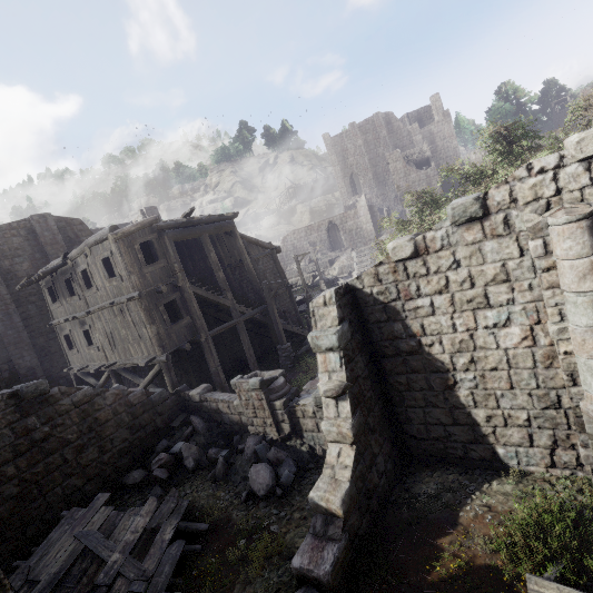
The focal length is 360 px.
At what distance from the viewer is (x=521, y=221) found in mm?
6717

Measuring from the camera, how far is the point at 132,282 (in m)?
14.9

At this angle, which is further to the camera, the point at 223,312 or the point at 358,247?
the point at 358,247

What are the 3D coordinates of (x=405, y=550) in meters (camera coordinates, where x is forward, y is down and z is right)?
(7.26, 5.09, 2.19)

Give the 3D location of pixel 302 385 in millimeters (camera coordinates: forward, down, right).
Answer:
(16745, 4142, 269)

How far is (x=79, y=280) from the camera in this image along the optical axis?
1753 cm

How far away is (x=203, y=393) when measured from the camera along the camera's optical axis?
14475 mm

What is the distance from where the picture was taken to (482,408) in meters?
8.26

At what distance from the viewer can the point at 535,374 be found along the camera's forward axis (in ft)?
24.3

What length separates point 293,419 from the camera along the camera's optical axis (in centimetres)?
1180

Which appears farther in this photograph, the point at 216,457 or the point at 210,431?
the point at 210,431

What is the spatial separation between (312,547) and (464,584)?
270cm

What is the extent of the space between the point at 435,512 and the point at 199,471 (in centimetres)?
778

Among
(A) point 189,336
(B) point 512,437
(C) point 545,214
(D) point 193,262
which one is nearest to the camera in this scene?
(C) point 545,214

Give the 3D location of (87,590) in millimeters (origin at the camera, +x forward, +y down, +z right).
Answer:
(8059, 6474, -4612)

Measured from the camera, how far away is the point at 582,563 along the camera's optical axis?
596 cm

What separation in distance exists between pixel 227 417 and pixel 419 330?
860 cm

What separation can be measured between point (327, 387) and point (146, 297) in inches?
406

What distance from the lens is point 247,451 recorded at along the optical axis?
11.8 metres

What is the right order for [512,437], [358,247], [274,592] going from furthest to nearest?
[358,247]
[512,437]
[274,592]

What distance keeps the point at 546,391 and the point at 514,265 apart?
2758 mm

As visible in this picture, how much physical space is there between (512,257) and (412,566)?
626 cm

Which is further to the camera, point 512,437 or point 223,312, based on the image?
point 223,312
